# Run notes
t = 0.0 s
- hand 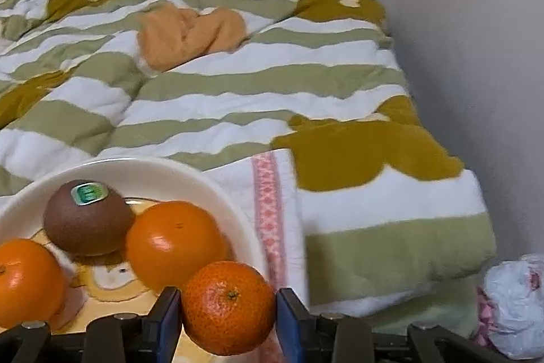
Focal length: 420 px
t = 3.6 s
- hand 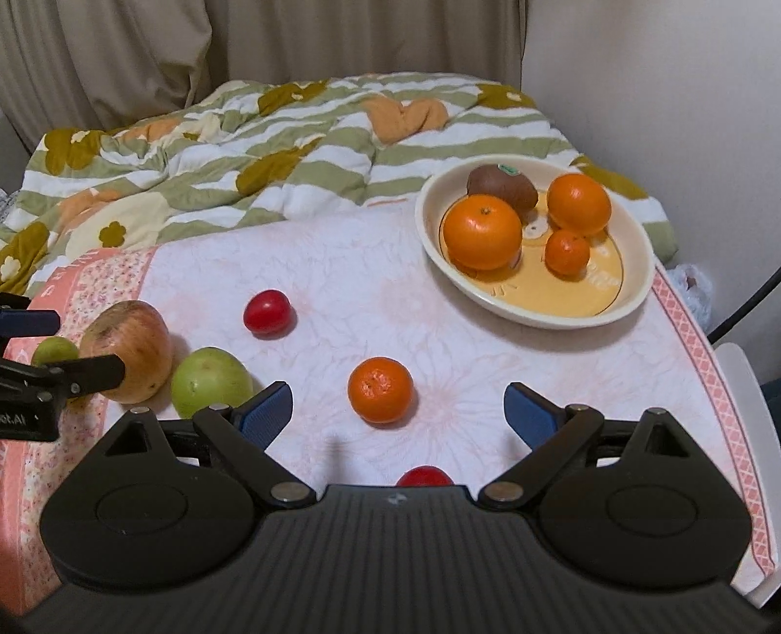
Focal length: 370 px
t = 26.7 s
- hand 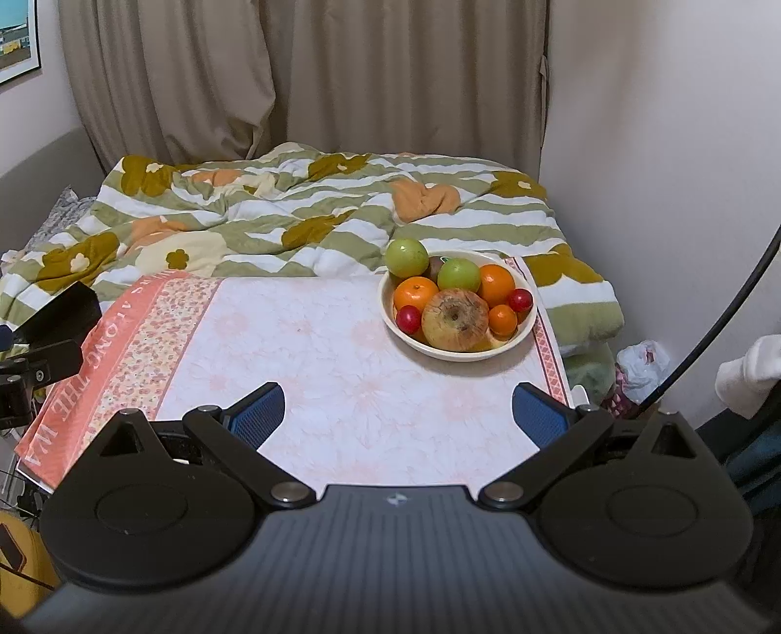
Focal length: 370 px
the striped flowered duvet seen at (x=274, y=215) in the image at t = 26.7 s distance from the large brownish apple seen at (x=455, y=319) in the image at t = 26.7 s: 793 mm.
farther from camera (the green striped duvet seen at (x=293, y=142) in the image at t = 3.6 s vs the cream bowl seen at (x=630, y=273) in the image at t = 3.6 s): The green striped duvet.
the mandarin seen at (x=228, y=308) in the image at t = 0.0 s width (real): 29 mm.
